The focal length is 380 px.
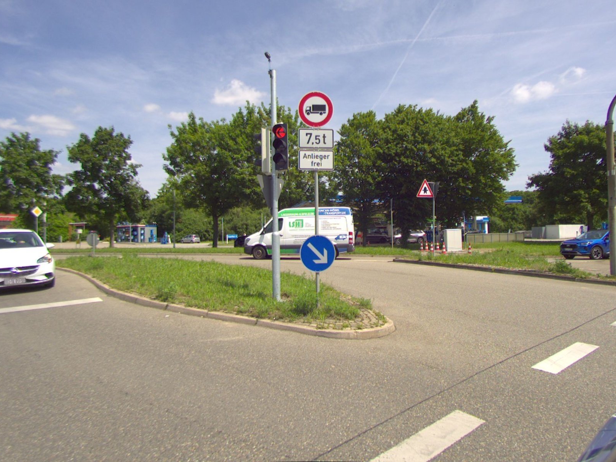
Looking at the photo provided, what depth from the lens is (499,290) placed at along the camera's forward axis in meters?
8.99

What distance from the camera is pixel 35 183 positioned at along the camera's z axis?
38.2m

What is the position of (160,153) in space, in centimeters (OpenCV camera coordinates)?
(-1306, -666, 3421)

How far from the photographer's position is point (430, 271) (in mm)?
12930

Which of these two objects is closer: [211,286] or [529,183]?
[211,286]

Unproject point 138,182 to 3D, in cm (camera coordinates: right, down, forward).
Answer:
(-1804, -497, 4110)

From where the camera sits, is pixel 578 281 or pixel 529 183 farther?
pixel 529 183

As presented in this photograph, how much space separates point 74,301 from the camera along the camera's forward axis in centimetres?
766

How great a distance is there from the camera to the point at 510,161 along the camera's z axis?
29.8 m

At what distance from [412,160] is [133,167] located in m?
26.2

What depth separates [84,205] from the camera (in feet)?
117

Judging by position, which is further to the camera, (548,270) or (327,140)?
(548,270)

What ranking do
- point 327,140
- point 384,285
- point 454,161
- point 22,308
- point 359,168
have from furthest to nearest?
point 359,168
point 454,161
point 384,285
point 22,308
point 327,140

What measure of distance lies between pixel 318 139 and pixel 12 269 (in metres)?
7.40

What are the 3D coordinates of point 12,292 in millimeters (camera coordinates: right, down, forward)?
(-6902, 1375, 9129)

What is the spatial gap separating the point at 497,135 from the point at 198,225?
5743cm

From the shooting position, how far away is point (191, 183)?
37.5 meters

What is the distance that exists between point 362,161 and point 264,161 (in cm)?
2292

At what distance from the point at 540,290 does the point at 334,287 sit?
190 inches

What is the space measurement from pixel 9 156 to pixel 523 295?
1801 inches

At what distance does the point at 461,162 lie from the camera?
96.5 ft

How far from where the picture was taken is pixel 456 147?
29498 millimetres

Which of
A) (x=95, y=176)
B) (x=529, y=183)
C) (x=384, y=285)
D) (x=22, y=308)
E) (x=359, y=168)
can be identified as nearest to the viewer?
(x=22, y=308)
